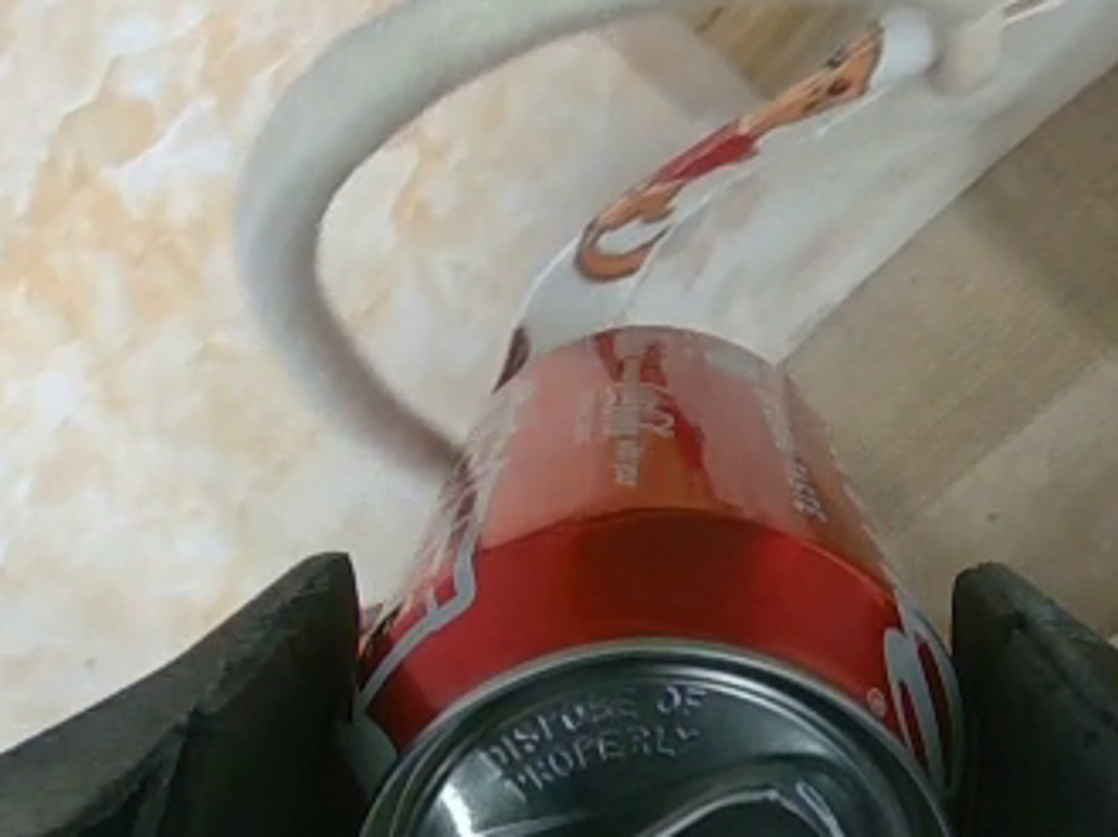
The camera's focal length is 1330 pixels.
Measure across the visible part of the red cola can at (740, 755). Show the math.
True span ≈ 5.6 cm
Edges: (347, 755), (963, 755)
Span in the image = 963 - 347 = 616 px
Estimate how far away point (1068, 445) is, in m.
0.352
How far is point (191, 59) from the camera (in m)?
0.406
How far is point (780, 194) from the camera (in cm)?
27.7
